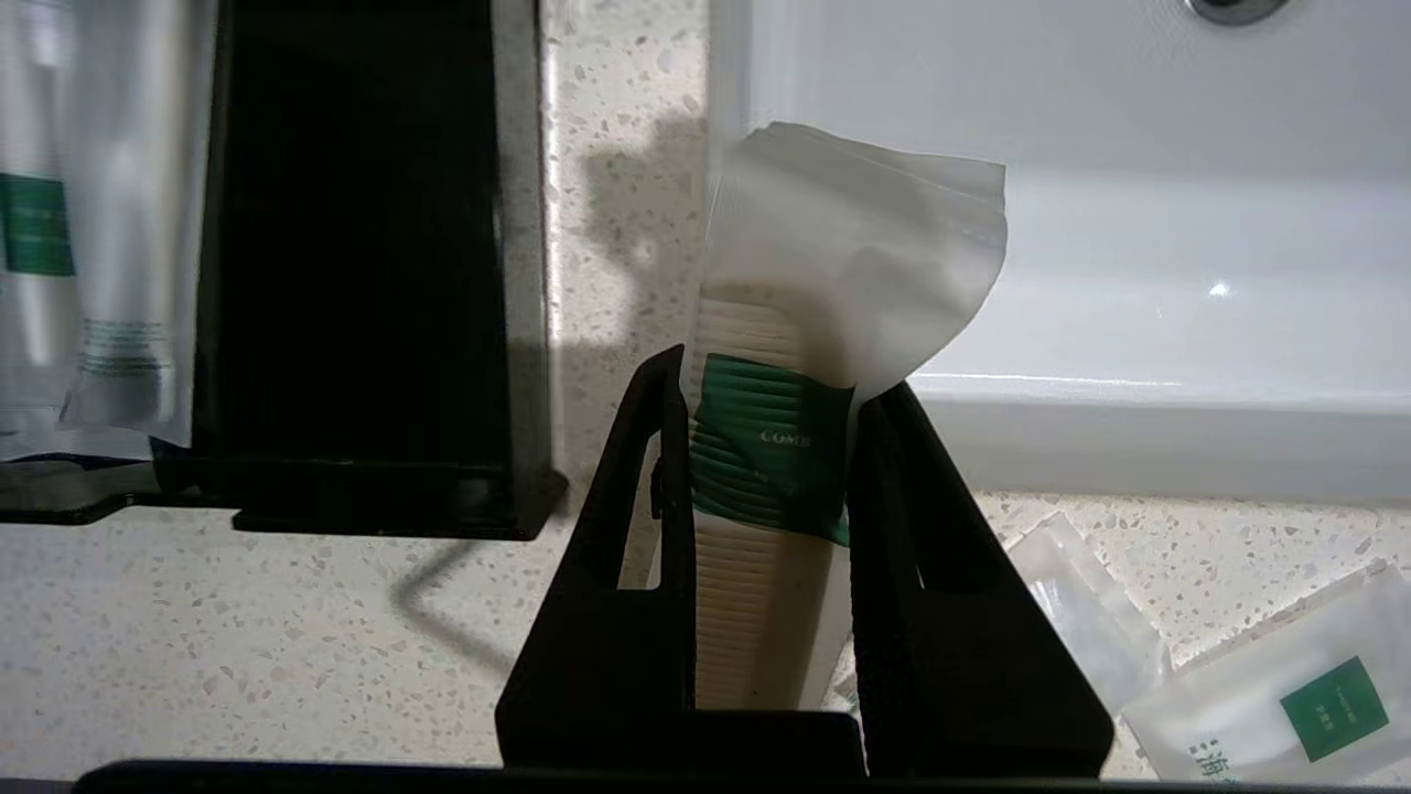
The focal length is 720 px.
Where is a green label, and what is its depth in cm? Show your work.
Position in the image: (1335, 709)
Edge pixels: (1318, 678), (1352, 742)
Span in the image = sqrt((1352 - 1318)**2 + (742 - 678)**2) = 72 px
Actual span ~ 2.3 cm
Depth = focal length * actual span / span in the image = 720 * 2.3 / 72 = 23.0 cm
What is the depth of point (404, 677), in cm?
25.4
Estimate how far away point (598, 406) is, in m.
0.23
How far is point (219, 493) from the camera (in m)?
0.23
